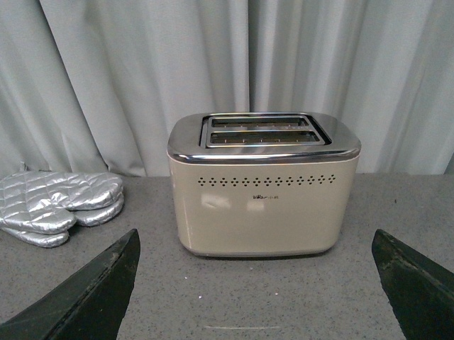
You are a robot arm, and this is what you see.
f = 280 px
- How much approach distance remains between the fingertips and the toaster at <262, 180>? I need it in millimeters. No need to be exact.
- 218 mm.
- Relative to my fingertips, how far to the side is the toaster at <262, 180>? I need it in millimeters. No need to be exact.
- Right 34 mm.
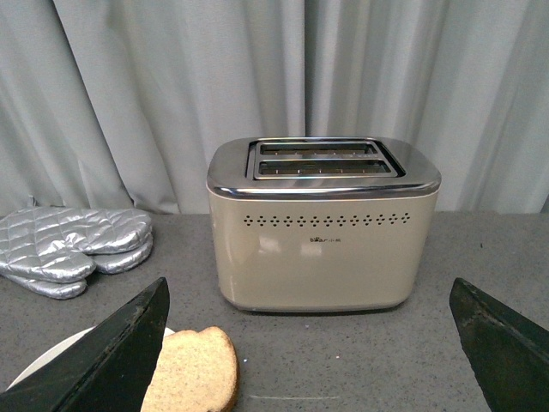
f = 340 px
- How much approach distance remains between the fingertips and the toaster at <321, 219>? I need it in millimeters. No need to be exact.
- 218 mm.
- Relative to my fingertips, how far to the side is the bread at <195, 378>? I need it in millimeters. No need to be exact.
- Left 84 mm.
